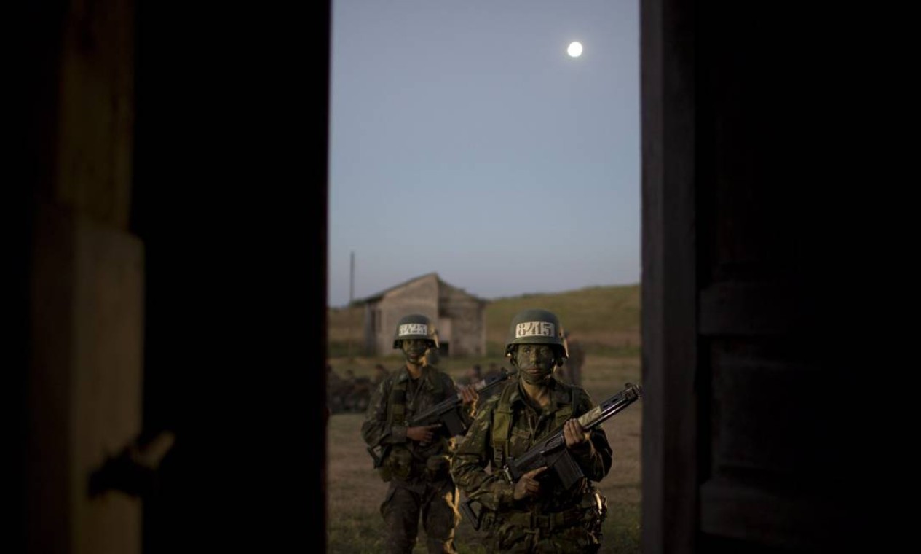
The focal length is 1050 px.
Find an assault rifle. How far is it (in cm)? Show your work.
Pixel: (558, 449)
Endpoints: (468, 517), (641, 388)
Span in the image = √((641 − 468)² + (517 − 388)²) = 216 px
True span ≈ 96.3 cm
Distance from the camera = focal length × true span / span in the image = 1050 × 96.3 / 216 = 468.1 cm
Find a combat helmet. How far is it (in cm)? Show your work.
Pixel: (536, 331)
Endpoints: (508, 327), (563, 334)
Span in the image = √((563 − 508)² + (334 − 327)²) = 55 px
True span ≈ 26.4 cm
Distance from the camera = focal length × true span / span in the image = 1050 × 26.4 / 55 = 504.0 cm
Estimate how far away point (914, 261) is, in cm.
293.3
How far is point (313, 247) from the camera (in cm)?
299.1
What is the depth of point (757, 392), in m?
3.047
